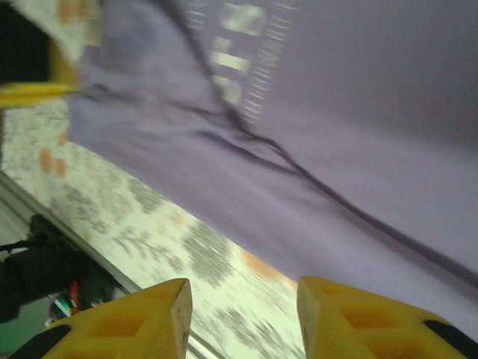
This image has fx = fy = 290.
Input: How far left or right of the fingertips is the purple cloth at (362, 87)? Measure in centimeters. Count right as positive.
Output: 8.0
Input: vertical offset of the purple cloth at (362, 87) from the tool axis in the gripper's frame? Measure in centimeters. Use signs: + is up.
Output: 4.5
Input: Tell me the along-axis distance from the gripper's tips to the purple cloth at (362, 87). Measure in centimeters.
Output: 12.8
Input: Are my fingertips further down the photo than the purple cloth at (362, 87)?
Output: yes
